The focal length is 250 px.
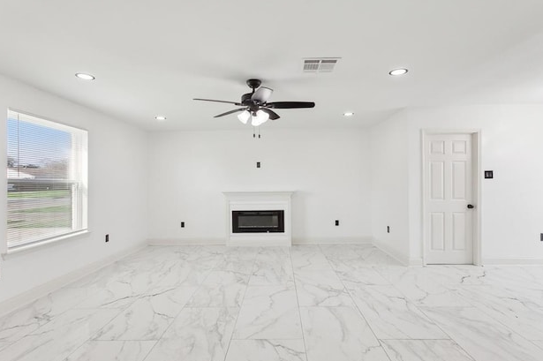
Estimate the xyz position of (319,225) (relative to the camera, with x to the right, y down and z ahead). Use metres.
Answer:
(1.02, 0.96, 5.30)

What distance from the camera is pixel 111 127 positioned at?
13.8ft

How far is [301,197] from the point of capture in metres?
5.32

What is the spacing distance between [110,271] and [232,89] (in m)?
3.21

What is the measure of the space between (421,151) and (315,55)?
257cm

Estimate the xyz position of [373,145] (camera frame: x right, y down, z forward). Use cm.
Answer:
(210, -73, 514)

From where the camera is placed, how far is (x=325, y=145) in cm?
532

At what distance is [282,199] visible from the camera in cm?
522

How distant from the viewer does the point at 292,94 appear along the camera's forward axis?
3163 mm

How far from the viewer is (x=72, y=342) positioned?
2038 mm

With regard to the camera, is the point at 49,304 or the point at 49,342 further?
the point at 49,304

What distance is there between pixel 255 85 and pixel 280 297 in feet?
7.72

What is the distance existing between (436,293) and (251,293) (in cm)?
215

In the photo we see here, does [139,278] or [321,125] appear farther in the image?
[321,125]

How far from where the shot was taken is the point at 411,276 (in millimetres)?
3383

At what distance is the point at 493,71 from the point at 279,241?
13.5 ft

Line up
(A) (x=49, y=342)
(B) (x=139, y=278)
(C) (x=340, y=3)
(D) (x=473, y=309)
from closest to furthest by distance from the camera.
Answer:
(C) (x=340, y=3) → (A) (x=49, y=342) → (D) (x=473, y=309) → (B) (x=139, y=278)

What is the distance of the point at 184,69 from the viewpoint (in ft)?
8.01

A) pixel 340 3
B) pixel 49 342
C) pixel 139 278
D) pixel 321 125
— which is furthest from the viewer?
pixel 321 125

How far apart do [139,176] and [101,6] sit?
3971 millimetres

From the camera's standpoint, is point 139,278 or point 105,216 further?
point 105,216

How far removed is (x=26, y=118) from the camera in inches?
112

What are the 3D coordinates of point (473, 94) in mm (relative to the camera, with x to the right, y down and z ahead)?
(2660, -1137, 3260)
